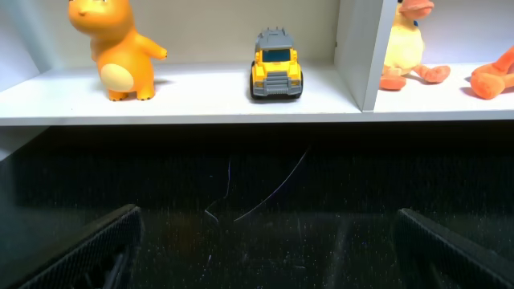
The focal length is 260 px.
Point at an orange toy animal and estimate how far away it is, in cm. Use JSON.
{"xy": [491, 79], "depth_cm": 28.4}
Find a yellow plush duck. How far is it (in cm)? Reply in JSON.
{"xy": [405, 46], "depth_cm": 32.6}
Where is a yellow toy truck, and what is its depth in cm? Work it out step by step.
Position in the image: (277, 75)
Endpoints: (252, 63), (298, 63)
Size in the image = 298 - 252 = 46 px
Actual size ≈ 5.3 cm
Depth = focal length × actual size / size in the image = 260 × 5.3 / 46 = 30.0 cm
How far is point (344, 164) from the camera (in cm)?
35.6
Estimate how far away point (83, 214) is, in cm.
30.2
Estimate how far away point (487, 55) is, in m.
0.41
